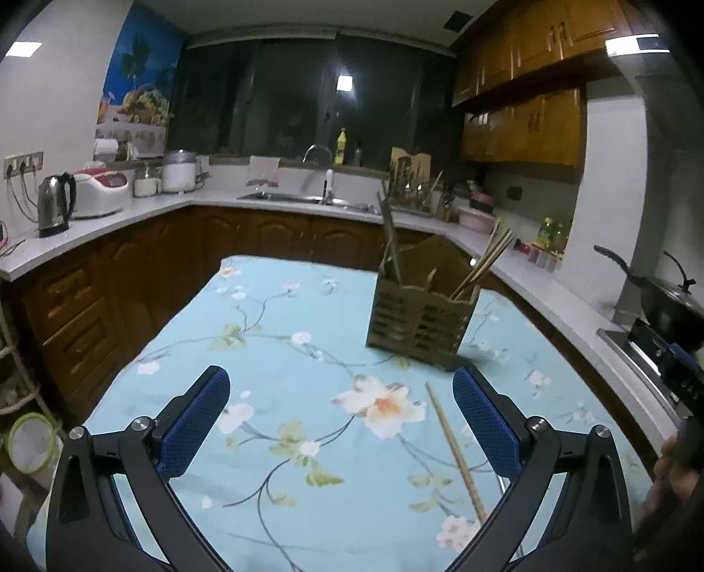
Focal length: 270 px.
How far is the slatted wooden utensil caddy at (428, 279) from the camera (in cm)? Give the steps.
Real size ≈ 19.2 cm
Endpoints: (407, 356), (441, 236)
Apparent size = sqrt((441 - 407)^2 + (356 - 236)^2) = 125 px
Distance = focal length * real size / apparent size = 270 * 19.2 / 125 = 41.5 cm
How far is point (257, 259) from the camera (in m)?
0.695
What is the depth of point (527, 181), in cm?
131.4
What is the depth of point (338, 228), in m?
1.381
